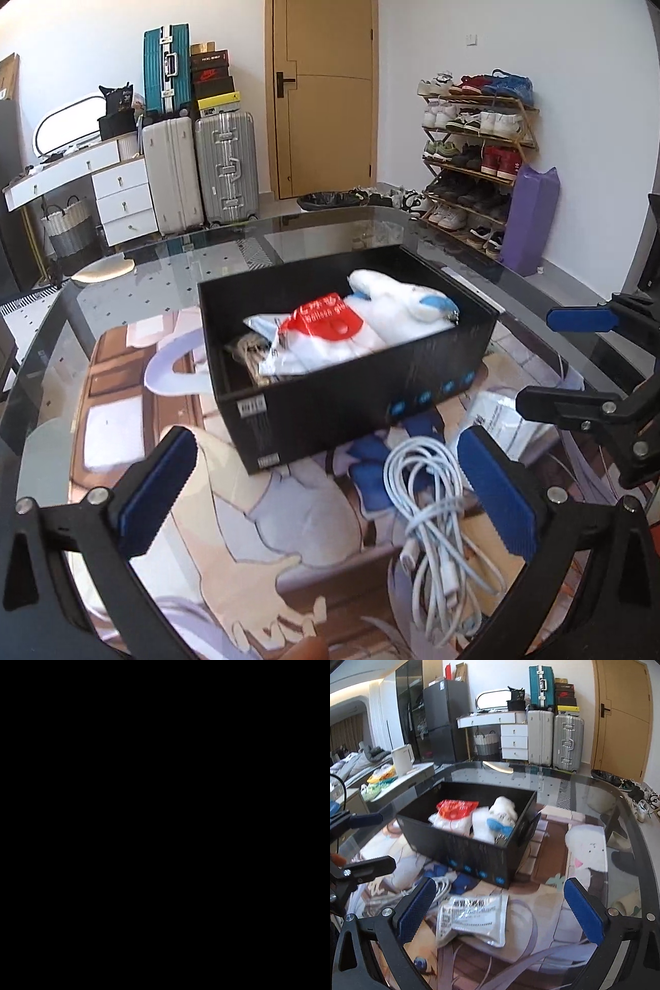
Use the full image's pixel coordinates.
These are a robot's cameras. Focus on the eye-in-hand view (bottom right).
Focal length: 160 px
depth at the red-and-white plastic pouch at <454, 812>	8 inches
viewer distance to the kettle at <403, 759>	37 inches
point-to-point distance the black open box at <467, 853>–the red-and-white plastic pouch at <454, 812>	3 inches
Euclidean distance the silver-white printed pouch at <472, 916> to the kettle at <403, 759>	48 inches
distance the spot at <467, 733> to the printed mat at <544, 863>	96 inches
